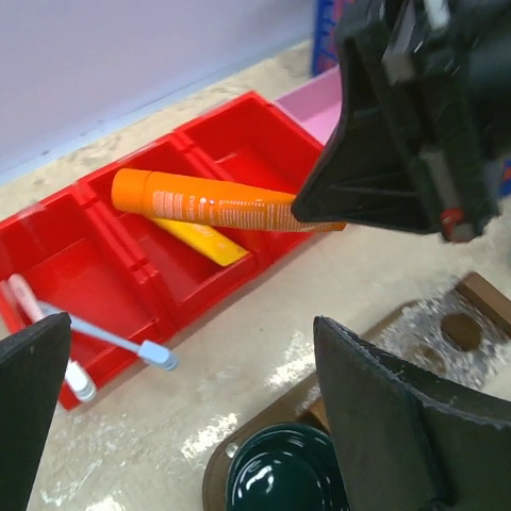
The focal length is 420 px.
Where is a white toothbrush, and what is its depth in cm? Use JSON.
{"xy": [77, 378], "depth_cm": 33.4}
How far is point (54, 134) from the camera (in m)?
0.565
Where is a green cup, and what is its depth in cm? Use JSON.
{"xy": [285, 468], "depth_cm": 31.6}
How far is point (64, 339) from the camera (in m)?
0.141
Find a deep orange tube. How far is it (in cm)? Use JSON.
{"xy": [150, 194], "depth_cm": 25.9}
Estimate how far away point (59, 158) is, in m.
0.548
